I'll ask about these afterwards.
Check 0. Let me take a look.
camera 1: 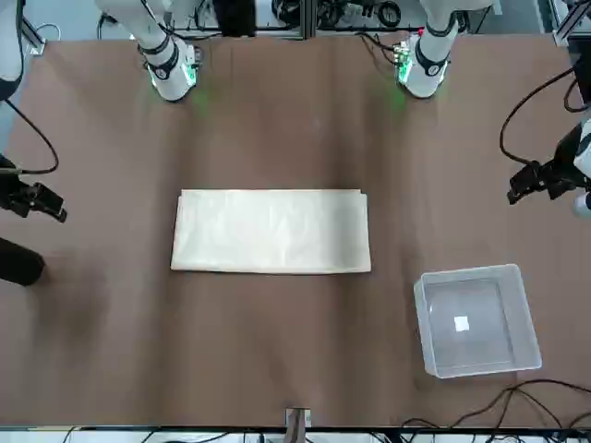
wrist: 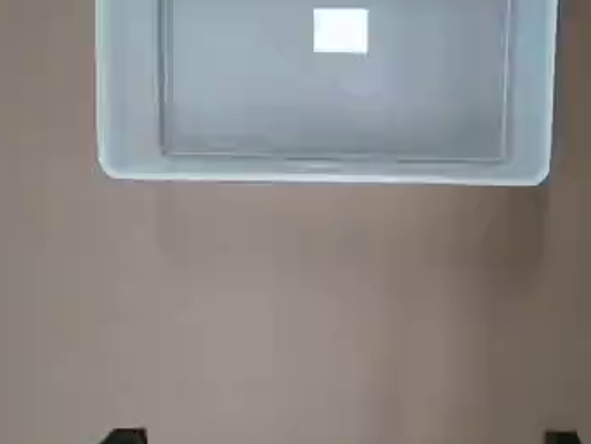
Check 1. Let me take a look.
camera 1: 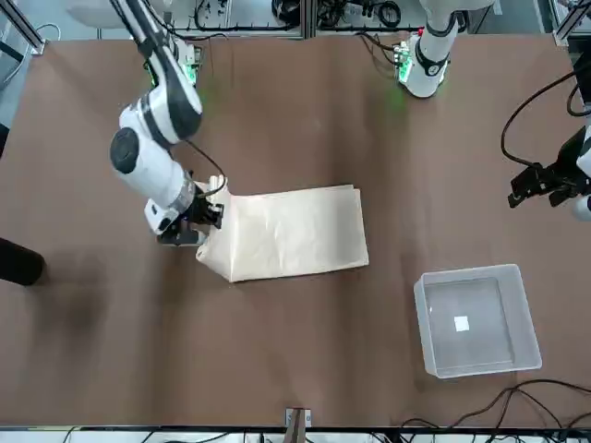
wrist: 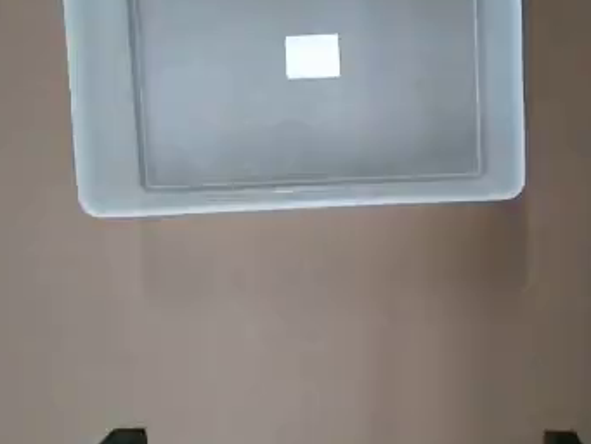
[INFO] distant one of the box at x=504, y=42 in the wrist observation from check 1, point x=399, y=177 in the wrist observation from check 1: Point x=399, y=177 in the wrist observation from check 1
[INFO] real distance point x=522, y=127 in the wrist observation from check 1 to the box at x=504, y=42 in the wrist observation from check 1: 6.7 cm
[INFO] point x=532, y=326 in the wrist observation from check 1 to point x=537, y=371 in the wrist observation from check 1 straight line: 4.2 cm
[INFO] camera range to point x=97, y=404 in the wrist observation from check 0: 63.1 cm
